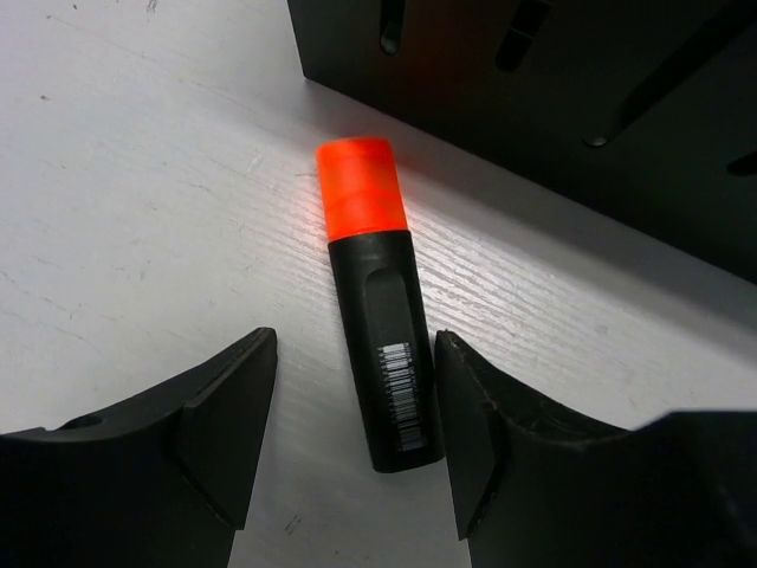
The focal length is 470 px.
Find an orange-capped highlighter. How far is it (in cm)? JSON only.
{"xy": [371, 253], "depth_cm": 14.2}
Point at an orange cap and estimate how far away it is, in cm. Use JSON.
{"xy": [361, 194], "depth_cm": 14.3}
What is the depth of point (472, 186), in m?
0.163
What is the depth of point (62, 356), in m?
0.153
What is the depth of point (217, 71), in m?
0.167
